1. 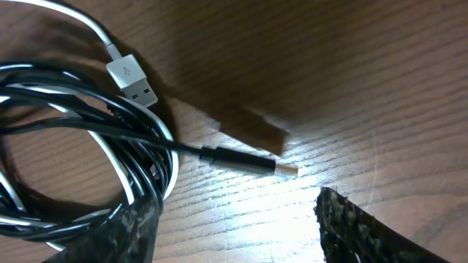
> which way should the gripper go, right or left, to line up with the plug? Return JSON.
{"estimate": "left"}
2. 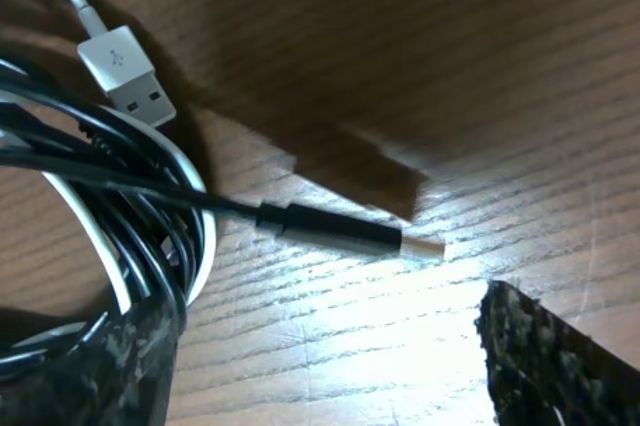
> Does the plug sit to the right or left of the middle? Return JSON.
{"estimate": "left"}
